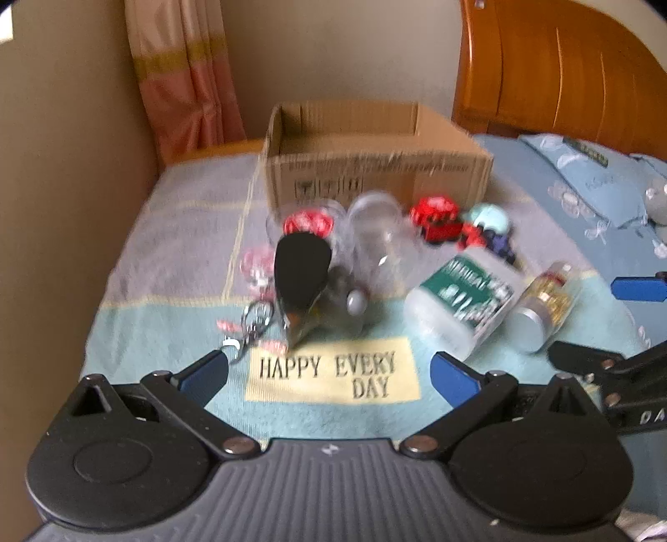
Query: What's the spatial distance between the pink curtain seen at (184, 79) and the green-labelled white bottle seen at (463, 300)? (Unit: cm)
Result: 72.2 cm
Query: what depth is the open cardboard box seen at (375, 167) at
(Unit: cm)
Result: 29.3 cm
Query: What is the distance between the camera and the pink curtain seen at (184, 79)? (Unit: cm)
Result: 54.3 cm
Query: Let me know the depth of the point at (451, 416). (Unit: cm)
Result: 7.0 cm
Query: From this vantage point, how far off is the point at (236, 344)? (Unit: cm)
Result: 23.1 cm
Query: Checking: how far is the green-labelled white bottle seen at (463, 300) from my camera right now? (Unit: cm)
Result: 20.4 cm
